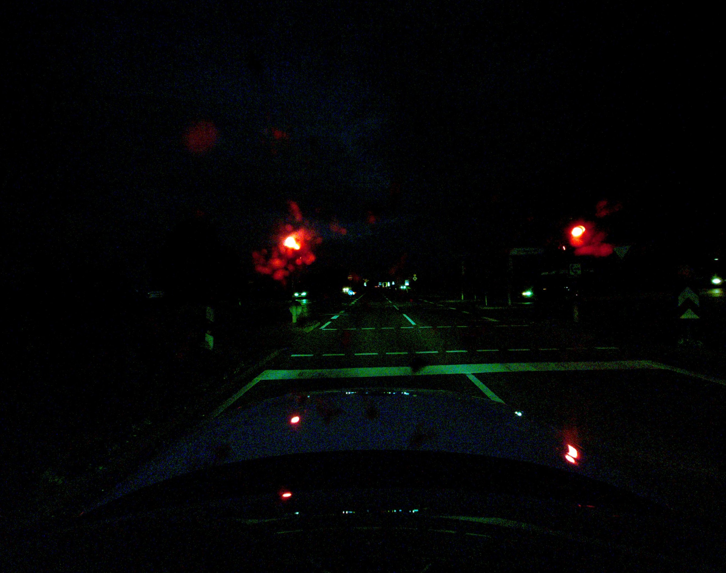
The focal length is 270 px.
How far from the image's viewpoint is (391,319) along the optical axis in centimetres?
1238

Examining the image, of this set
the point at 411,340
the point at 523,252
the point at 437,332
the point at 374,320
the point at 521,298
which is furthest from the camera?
the point at 521,298

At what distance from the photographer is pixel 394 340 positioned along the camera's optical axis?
300 inches

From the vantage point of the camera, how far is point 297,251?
11105 mm

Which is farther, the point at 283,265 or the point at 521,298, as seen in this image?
the point at 521,298

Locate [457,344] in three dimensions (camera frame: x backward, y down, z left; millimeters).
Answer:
(-6845, 1494, -2250)

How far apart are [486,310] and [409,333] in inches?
379

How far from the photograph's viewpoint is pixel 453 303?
22708 millimetres

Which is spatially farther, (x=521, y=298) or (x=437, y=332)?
(x=521, y=298)

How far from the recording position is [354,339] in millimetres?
7846

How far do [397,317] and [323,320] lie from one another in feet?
11.5

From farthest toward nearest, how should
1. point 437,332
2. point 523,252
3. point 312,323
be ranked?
point 523,252, point 312,323, point 437,332

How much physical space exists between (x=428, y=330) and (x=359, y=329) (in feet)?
7.80

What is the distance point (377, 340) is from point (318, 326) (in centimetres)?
372

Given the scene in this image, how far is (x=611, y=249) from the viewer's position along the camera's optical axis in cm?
1035

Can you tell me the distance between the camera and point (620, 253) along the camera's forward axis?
1027cm

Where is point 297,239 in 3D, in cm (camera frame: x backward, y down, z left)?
(-1080, -179, 282)

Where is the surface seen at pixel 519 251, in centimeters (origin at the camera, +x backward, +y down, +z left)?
(-1759, -213, -980)

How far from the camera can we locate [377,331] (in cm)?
936

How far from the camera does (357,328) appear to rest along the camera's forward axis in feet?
32.5

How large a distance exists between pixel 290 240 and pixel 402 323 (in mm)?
5461

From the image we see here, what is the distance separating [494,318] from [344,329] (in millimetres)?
7089

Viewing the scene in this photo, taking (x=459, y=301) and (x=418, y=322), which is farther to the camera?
(x=459, y=301)
